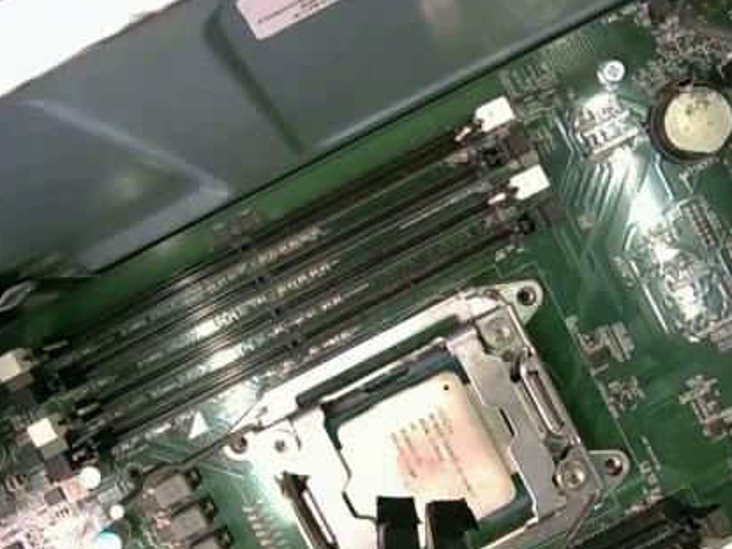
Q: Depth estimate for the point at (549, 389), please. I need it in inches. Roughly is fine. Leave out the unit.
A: 8
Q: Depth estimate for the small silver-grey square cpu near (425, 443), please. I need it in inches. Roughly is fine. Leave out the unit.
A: 8
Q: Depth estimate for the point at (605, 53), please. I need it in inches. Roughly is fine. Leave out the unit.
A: 8
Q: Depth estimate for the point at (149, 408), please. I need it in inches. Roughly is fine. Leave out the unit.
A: 8
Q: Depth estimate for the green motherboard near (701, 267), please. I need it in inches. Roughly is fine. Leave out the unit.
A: 8
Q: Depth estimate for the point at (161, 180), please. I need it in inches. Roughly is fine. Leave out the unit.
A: 6
